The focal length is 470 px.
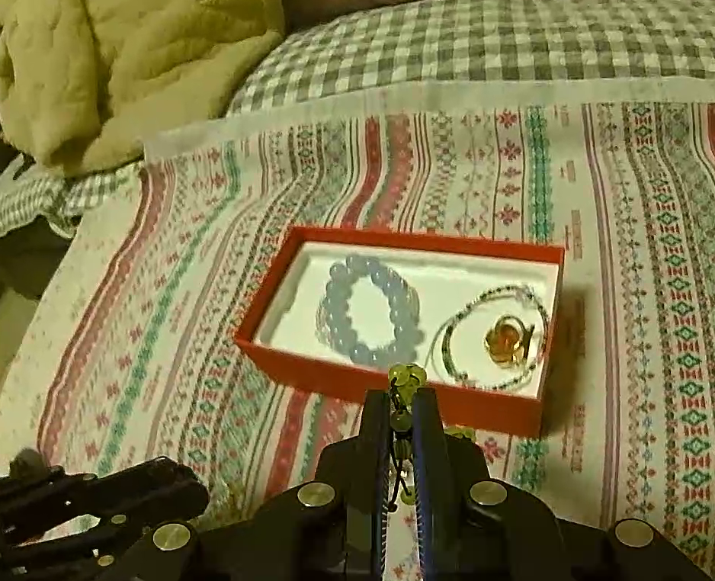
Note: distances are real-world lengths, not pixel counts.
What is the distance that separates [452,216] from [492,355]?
0.465 ft

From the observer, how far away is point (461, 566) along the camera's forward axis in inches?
2.60

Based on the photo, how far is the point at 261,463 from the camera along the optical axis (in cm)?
28.3

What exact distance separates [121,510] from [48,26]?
0.817 meters

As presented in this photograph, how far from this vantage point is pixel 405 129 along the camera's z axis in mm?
407

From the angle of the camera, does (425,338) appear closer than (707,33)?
Yes

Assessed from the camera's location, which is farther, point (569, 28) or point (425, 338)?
point (569, 28)

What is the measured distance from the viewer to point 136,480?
0.198 metres

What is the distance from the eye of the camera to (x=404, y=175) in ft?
1.336

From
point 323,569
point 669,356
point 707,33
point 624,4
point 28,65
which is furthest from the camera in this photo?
point 28,65

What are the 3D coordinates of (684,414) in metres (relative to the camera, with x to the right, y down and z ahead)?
(0.178, 0.070, 0.206)

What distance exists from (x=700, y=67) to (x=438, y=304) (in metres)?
0.349

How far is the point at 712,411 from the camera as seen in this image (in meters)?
0.199

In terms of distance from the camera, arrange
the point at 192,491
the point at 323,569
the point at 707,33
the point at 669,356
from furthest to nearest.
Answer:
the point at 707,33, the point at 669,356, the point at 192,491, the point at 323,569

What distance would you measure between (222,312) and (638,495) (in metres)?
0.317

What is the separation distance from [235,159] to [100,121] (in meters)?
0.350

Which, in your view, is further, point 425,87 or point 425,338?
point 425,87

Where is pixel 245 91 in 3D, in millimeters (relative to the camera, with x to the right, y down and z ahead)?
(-139, -237, 520)

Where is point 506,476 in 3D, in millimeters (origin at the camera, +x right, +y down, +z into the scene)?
(77, 99, 227)

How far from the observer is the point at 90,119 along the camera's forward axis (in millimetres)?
613

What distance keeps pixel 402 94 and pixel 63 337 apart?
44.6 cm

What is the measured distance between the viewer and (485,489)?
7.9cm

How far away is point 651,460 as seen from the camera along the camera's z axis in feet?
0.655
